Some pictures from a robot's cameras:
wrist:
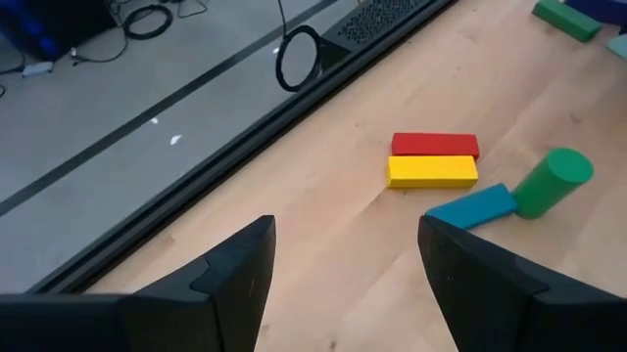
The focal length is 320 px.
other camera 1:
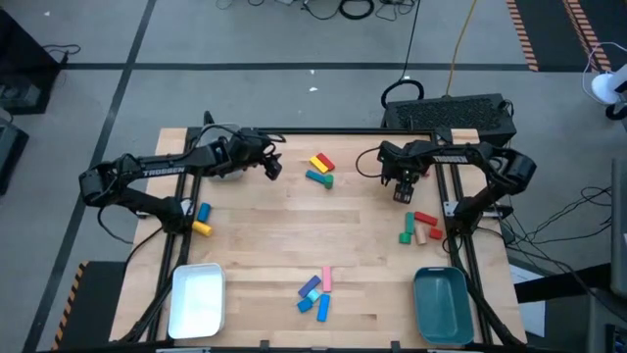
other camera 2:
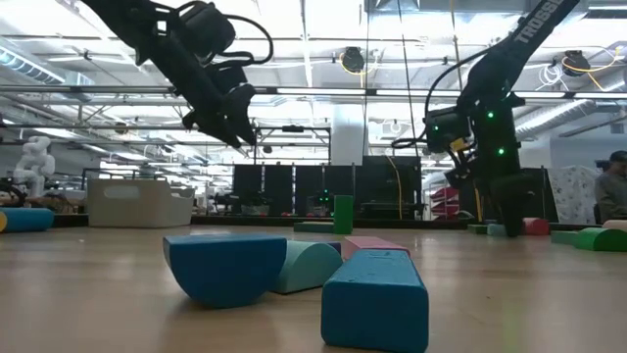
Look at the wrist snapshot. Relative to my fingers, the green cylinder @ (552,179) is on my right.
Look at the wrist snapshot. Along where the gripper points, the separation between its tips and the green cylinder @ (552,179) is 11 centimetres.
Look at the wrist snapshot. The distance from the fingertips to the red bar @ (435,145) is 21 centimetres.
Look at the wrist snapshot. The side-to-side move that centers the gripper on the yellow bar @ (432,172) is 9 centimetres right.
